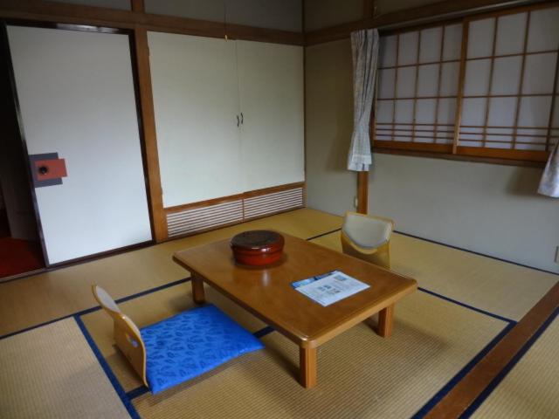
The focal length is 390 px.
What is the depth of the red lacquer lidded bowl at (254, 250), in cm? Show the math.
Edges: (230, 245), (284, 245)
Physical size ~ 31.4 cm
Size in the image = 284 - 230 = 54 px
Depth = focal length * physical size / size in the image = 390 * 31.4 / 54 = 226.8 cm
